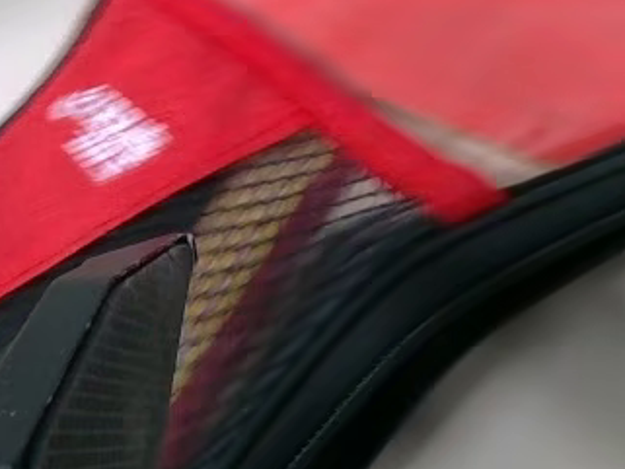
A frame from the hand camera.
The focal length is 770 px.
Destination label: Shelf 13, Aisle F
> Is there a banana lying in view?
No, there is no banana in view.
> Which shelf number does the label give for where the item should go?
The label says the item should go on shelf 13.
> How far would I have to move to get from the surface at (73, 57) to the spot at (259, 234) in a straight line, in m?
Approximately 0.078 m.
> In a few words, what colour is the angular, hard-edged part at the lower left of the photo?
Black or very dark grey
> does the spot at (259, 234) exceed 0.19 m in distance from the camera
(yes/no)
No
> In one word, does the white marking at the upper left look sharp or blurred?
Blurred
